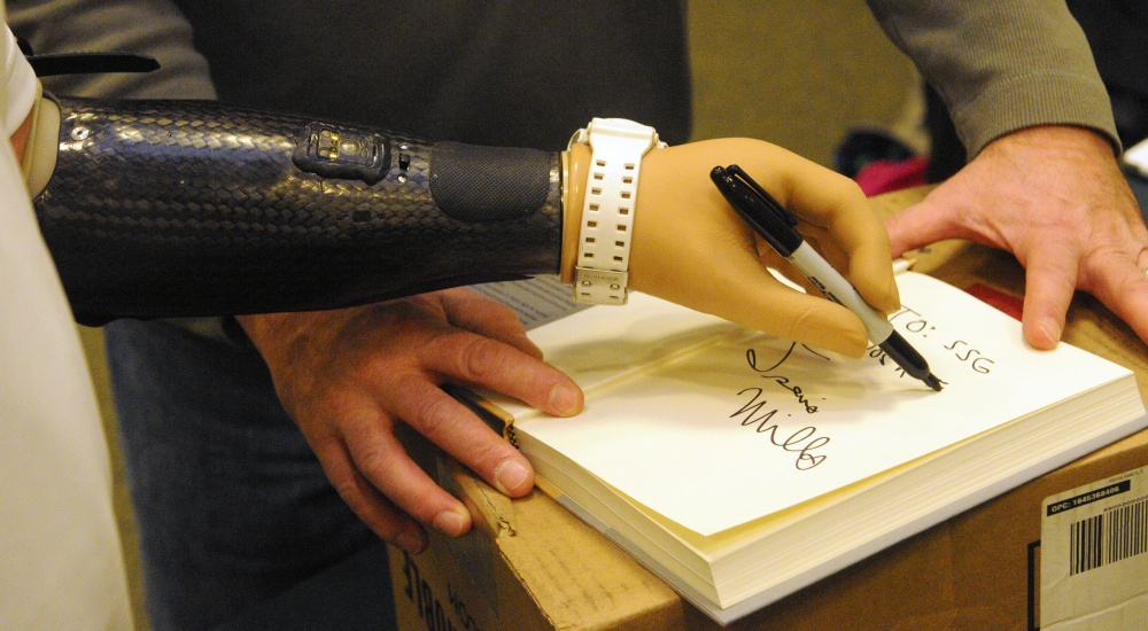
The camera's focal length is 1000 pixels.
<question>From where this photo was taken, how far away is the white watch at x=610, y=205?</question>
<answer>About 426 mm.</answer>
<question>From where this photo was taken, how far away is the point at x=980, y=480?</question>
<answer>About 396 mm.</answer>
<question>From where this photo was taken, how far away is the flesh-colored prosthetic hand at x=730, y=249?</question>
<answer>About 425 mm.</answer>
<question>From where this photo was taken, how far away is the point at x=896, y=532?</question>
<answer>About 379 mm.</answer>
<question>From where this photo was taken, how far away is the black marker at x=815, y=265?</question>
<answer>About 423 mm.</answer>
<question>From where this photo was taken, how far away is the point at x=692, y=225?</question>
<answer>About 422 mm.</answer>
